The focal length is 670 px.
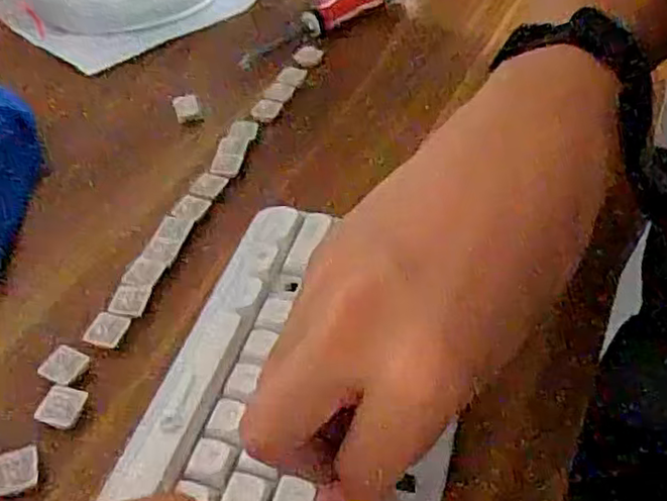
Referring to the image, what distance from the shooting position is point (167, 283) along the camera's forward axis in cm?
35.3

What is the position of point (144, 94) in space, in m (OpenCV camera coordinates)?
(-0.136, -0.112, 0.480)

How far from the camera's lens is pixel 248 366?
295mm

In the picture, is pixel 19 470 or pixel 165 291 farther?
pixel 165 291

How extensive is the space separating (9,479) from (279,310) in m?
0.133

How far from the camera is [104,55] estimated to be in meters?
0.601

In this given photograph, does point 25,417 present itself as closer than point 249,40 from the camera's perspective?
Yes

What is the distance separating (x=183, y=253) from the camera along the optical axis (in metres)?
0.369

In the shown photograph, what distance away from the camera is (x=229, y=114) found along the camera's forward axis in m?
0.458

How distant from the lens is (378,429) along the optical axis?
20.2 centimetres

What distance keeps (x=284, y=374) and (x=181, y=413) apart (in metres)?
0.087

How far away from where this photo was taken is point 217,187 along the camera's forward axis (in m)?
0.399

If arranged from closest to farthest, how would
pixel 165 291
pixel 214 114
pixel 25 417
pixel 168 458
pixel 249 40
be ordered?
pixel 168 458, pixel 25 417, pixel 165 291, pixel 214 114, pixel 249 40

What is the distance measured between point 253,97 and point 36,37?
248 millimetres

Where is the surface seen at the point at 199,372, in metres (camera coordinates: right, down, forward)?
(-0.058, 0.053, 0.288)

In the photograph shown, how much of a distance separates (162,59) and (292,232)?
0.235 m

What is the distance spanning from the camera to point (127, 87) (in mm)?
493

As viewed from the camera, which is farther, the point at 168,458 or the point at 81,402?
the point at 81,402

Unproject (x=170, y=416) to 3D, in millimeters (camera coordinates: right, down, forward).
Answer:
(-68, 69, 275)

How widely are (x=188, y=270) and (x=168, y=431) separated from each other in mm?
112

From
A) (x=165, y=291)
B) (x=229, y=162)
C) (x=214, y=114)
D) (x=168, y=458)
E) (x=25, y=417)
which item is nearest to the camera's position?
(x=168, y=458)

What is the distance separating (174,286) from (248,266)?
4.7 centimetres

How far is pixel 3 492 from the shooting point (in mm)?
268
